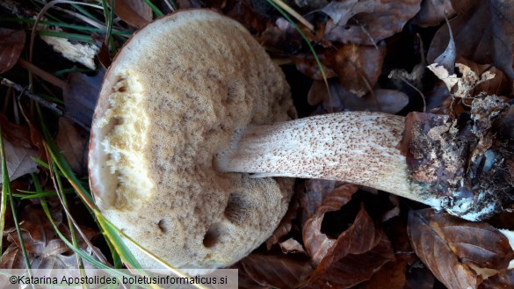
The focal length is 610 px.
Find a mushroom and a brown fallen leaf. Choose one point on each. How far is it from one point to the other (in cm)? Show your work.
Mushroom: pixel (185, 140), depth ≈ 29.1 cm
Brown fallen leaf: pixel (354, 101), depth ≈ 38.0 cm
Offset in the image plane ≈ 9.8 cm
Depth offset = 38.0 - 29.1 = 8.9 cm
Distance = √(offset in the image plane² + depth offset²) = √(9.8² + 8.9²) = 13.2 cm
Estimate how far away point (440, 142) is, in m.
0.30
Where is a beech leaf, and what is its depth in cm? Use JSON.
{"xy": [353, 256], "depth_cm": 35.7}
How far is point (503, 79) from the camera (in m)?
0.35
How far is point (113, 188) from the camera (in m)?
0.29
